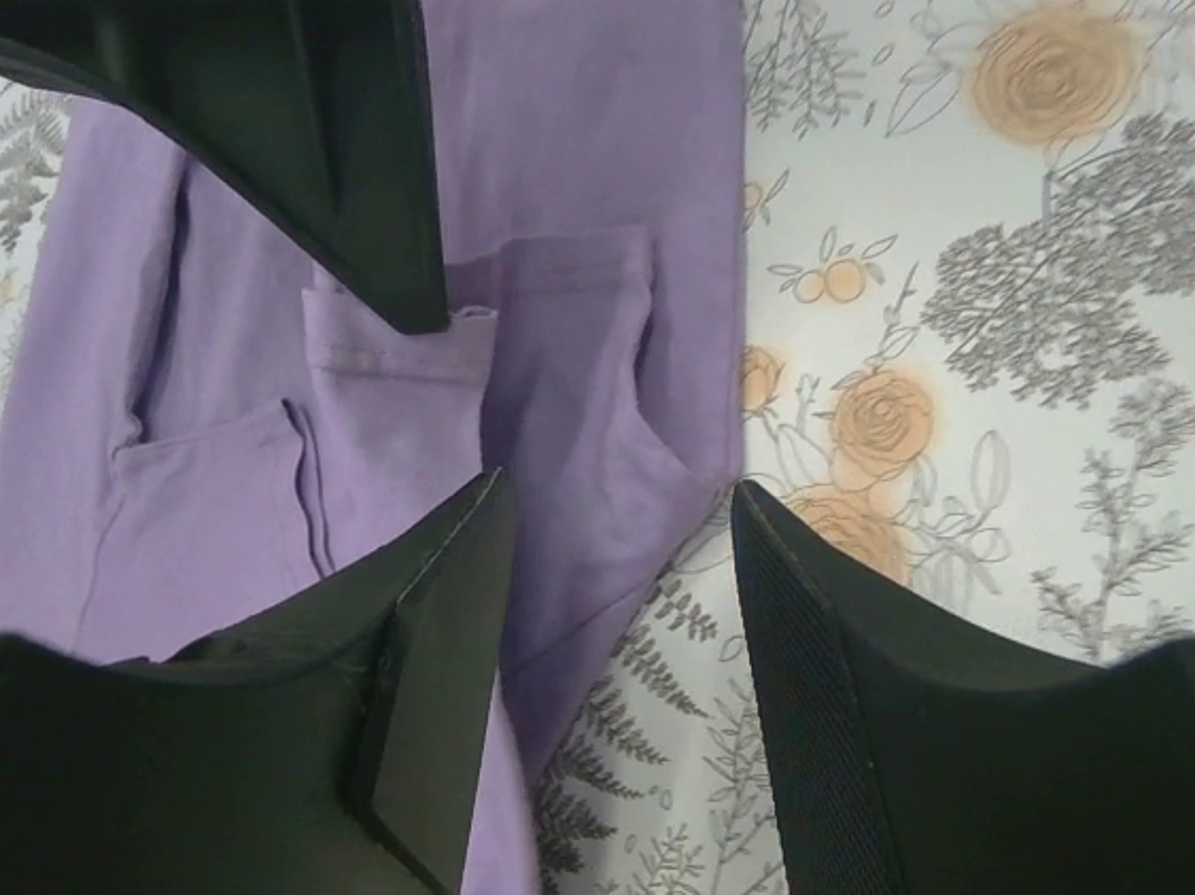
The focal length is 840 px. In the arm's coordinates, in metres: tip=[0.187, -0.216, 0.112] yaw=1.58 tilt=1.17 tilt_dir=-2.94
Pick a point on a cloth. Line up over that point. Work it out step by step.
Cloth: at (219, 433)
Going straight down, the gripper lands at: (757, 535)
Error right in the picture ≈ -0.214 m
Error up in the picture ≈ 0.045 m
Picture right, in the arm's axes = (cos(yaw), sin(yaw)) = (cos(1.58), sin(1.58)) = (-0.009, 1.000)
Picture up, in the arm's axes = (-sin(yaw), cos(yaw)) = (-1.000, -0.009)
Move = error right × picture right + error up × picture up = -0.214 × (-0.009, 1.000) + 0.045 × (-1.000, -0.009) = (-0.043, -0.214) m
New position = tip + move = (0.187, -0.216) + (-0.043, -0.214) = (0.144, -0.430) m
Length of the move = √((-0.043)² + (-0.214)²) = 0.218 m
Lined up before moving (within 0.02 m)? 0.218 ≥ 0.02, so no
